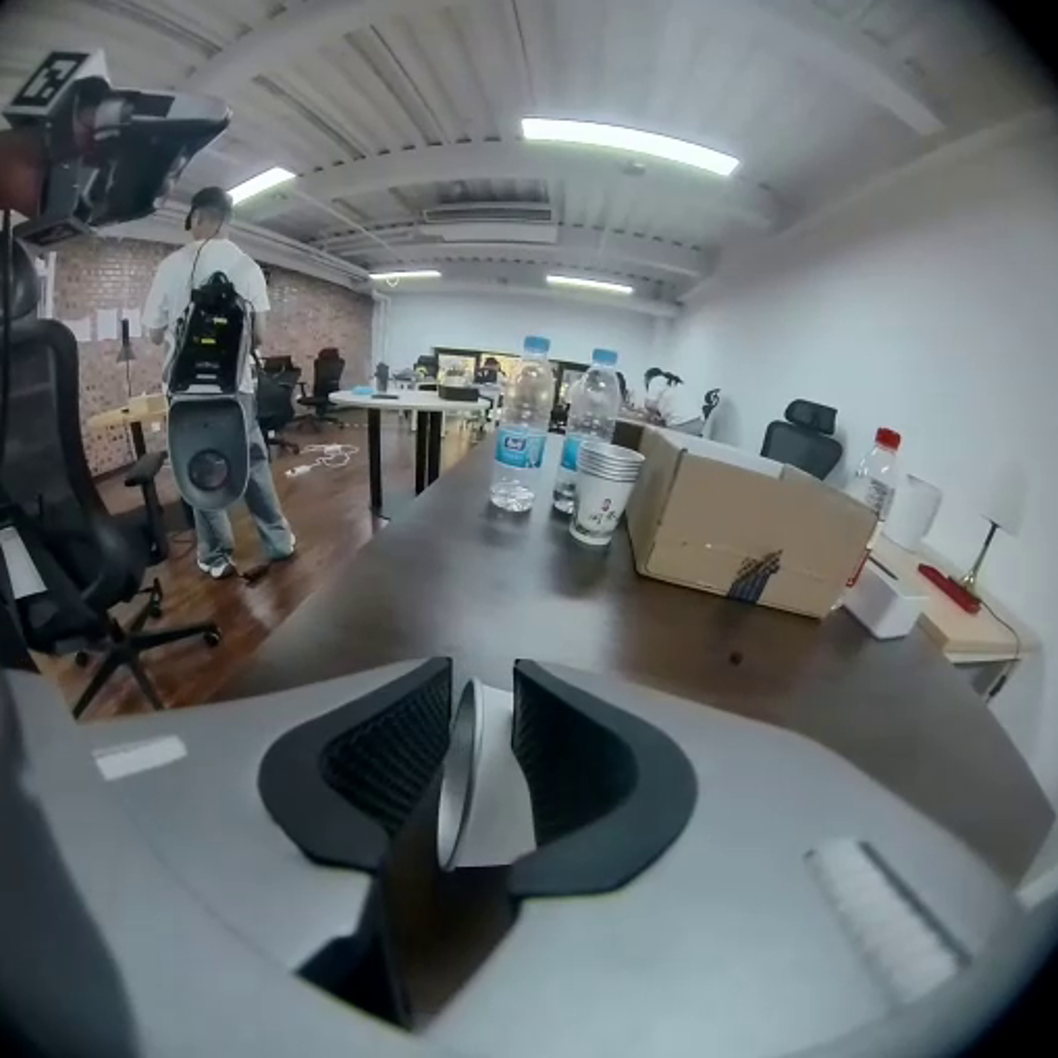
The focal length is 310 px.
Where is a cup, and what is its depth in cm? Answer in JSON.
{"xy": [605, 468], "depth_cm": 30.4}
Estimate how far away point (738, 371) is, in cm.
224.2
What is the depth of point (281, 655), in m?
0.16
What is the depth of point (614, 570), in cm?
29.9
